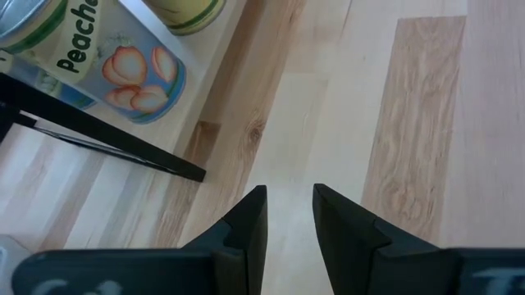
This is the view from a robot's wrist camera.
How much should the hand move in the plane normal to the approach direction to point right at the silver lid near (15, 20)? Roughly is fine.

left 13 cm / up 7 cm

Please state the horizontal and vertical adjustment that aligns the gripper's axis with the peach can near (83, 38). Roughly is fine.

left 11 cm / up 6 cm

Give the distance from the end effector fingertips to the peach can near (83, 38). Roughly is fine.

14 cm

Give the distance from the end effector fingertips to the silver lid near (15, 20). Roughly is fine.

15 cm

